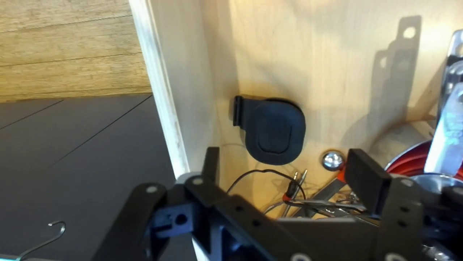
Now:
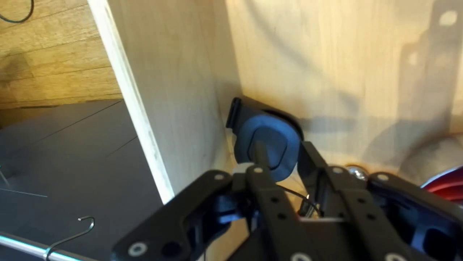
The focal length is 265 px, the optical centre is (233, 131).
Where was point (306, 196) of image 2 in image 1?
[292, 179]
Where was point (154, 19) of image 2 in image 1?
[176, 19]
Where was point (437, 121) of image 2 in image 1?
[398, 112]
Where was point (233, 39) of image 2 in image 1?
[234, 40]
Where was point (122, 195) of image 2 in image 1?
[89, 196]
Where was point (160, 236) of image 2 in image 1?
on the gripper
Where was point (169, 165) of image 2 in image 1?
[188, 153]
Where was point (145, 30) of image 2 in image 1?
[171, 29]
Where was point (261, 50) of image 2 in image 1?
[259, 51]
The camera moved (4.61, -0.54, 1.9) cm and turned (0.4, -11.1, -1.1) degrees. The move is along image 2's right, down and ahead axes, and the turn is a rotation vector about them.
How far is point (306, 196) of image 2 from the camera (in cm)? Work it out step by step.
Same point in image 1: (292, 179)
Lens distortion: small
With the camera's turn undone = (292, 179) rotated by (-0.4, 11.1, 1.1) degrees = (348, 186)
Shift in x = 348 - 306 = 42 px
Pixels from centre = 348 - 233 = 115 px
Depth = (focal length * move right - pixels from centre * move ahead) / shift = (265 * 4.61 - 115 * 1.9) / 42 = (1221.65 - 218.5) / 42 = 1003.15 / 42 = 23.9 cm
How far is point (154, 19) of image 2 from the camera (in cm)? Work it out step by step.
Same point in image 1: (176, 19)
Lens distortion: small
With the camera's turn undone = (176, 19) rotated by (-0.4, 11.1, 1.1) degrees = (230, 23)
Shift in x = 230 - 154 = 76 px
Pixels from centre = 230 - 233 = -3 px
Depth = (focal length * move right - pixels from centre * move ahead) / shift = (265 * 4.61 - (-3) * 1.9) / 76 = (1221.65 - (-5.7)) / 76 = 1227.35 / 76 = 16.1 cm
